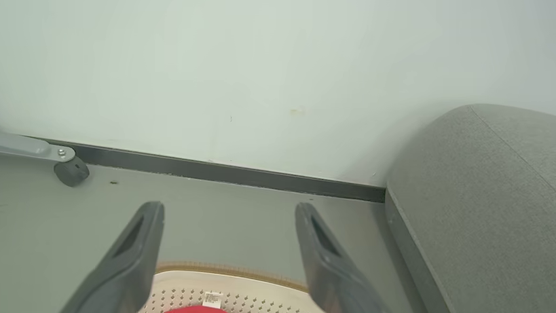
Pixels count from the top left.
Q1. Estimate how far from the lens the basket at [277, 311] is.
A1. I'd estimate 44.0 centimetres.

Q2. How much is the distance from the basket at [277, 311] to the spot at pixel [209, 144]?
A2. Around 36.3 centimetres.

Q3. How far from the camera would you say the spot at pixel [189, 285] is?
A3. 39.7 centimetres from the camera.

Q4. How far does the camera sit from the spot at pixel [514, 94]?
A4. It's roughly 70.2 centimetres from the lens.

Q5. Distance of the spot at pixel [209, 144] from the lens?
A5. That's 67.1 centimetres.

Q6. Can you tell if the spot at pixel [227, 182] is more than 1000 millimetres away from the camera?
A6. nope

